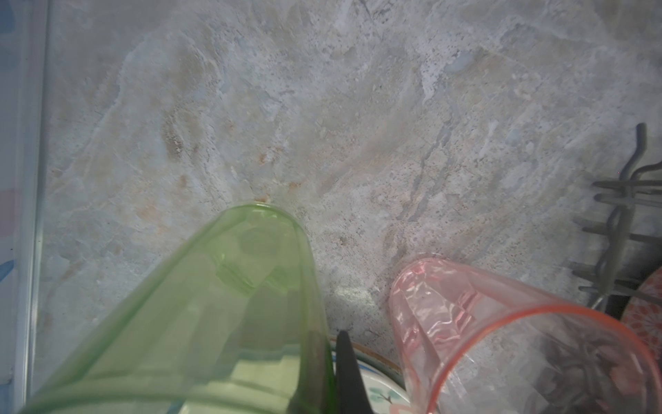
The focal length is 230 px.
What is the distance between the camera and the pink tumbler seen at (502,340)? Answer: approximately 17.1 cm
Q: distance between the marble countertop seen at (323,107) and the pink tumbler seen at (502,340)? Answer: approximately 20.4 cm
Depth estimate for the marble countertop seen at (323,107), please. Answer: approximately 15.8 cm
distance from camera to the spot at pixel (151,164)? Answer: approximately 16.3 cm
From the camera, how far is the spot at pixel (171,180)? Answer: approximately 16.4 cm
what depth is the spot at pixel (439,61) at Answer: approximately 15.4 cm
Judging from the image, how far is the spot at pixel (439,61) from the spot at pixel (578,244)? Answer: approximately 15.6 cm
